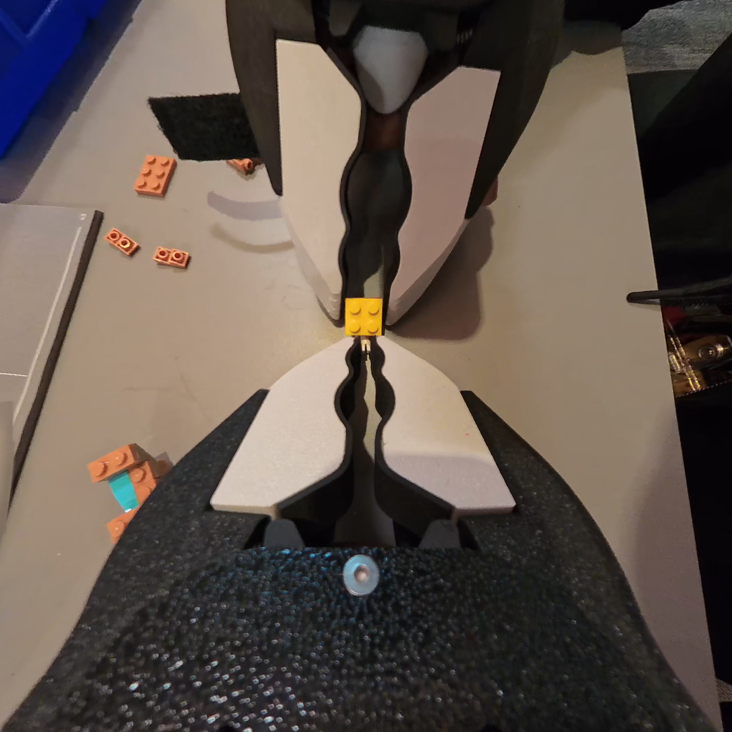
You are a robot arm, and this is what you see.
1. From the camera's point of view, which is nearer: the grey board at (36, 301) or the spot at pixel (721, 40)? Answer in a sentence.
The grey board at (36, 301) and the spot at pixel (721, 40) differ in depth, and the closer of them is the grey board at (36, 301).
2. Please determine how far apart the spot at pixel (679, 725) and the small yellow four-stud brick at (363, 317) are. (in centimetres) Roughly is fine. Answer in a sentence.
The spot at pixel (679, 725) and the small yellow four-stud brick at (363, 317) sit about 12 cm from each other.
3. Estimate depth: the small yellow four-stud brick at (363, 317). (in centimetres) Roughly is fine. Answer in a sentence.
The camera sees the small yellow four-stud brick at (363, 317) at a depth of 14 cm.
4. Could you tell me how far apart the brown six-stud plate at (155, 175) and the grey board at (36, 301) really are? (in centimetres) Roughly is fine. Answer in a sentence.
Measured point to point, the brown six-stud plate at (155, 175) and the grey board at (36, 301) are 9 cm apart.
5. Depth estimate for the blue bin at (36, 59), please. (in centimetres) Roughly is fine. Answer in a sentence.
The range from the camera to the blue bin at (36, 59) is 17 cm.
